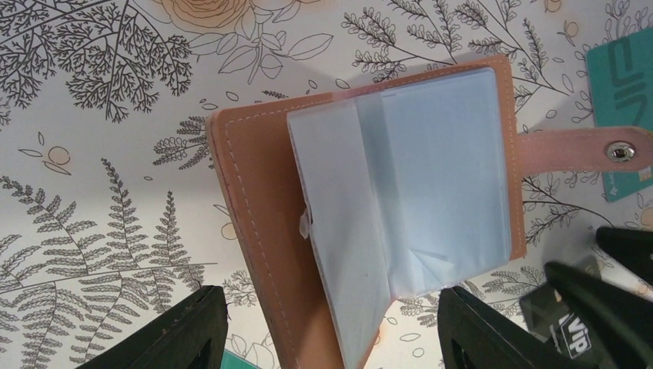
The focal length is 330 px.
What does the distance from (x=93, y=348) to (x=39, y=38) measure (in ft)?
0.424

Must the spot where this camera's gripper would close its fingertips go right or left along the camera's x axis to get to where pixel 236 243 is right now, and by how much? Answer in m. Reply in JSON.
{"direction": "left", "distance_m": 0.043}

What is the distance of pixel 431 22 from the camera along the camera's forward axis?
5.89 inches

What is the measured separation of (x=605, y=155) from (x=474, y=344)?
13.3 centimetres

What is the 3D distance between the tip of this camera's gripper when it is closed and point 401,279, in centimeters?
7.0

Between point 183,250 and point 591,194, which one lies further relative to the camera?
point 591,194

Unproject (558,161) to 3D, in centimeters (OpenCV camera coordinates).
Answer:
(11.5, -1.1, 16.4)

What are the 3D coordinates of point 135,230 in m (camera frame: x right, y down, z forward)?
(-0.082, 0.020, 0.141)

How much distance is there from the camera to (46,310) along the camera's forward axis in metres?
0.139

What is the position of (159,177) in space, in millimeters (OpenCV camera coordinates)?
(-71, -3, 139)

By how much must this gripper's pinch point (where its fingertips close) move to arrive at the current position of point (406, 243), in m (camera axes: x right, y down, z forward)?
(0.034, -0.007, 0.057)

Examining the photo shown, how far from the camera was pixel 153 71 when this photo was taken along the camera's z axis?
132 millimetres

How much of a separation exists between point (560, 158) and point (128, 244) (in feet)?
0.672

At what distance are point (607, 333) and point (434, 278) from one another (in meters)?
0.085

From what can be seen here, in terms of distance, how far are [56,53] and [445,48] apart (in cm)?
16.0

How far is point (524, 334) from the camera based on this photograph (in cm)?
6.3

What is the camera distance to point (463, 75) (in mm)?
142

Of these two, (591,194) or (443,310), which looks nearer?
(443,310)

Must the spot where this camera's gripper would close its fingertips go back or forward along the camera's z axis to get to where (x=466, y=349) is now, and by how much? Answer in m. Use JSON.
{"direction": "back", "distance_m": 0.019}

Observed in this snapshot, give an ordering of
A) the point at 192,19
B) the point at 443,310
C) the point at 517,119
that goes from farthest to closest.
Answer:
the point at 517,119 → the point at 192,19 → the point at 443,310

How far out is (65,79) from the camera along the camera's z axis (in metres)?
0.126

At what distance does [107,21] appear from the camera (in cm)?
12.6

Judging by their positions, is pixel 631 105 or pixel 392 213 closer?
pixel 392 213

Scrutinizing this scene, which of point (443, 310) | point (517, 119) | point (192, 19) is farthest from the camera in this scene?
point (517, 119)

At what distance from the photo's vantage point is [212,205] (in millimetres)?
145

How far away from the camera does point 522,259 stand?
18.1 centimetres

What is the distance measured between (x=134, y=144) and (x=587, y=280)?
0.706 feet
